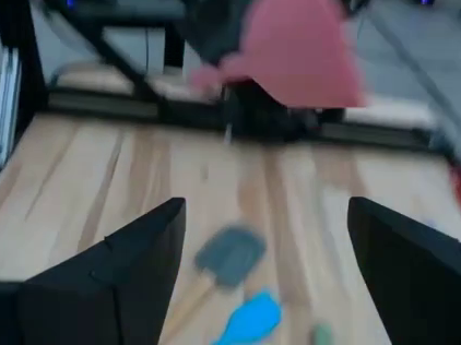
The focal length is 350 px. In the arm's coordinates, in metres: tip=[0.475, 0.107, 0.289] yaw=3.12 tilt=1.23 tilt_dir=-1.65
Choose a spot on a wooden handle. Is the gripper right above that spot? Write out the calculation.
Wooden handle: at (199, 289)
Going straight down, the gripper lands: below the picture
Error right in the picture ≈ -0.003 m
Error up in the picture ≈ 0.130 m
Picture right, in the arm's axes = (cos(yaw), sin(yaw)) = (cos(3.12), sin(3.12)) = (-1.000, 0.022)
Picture up, in the arm's axes = (-sin(yaw), cos(yaw)) = (-0.022, -1.000)
Move = error right * picture right + error up * picture up = -0.003 * (-1.000, 0.022) + 0.130 * (-0.022, -1.000) = (0.000, -0.130) m
Target = tip + move = (0.475, 0.107) + (0.000, -0.130) = (0.475, -0.023) m
Length of the move = sqrt(0.000^2 + (-0.130)^2) = 0.130 m
Lined up (within 0.02 m)? 0.130 >= 0.02, so no
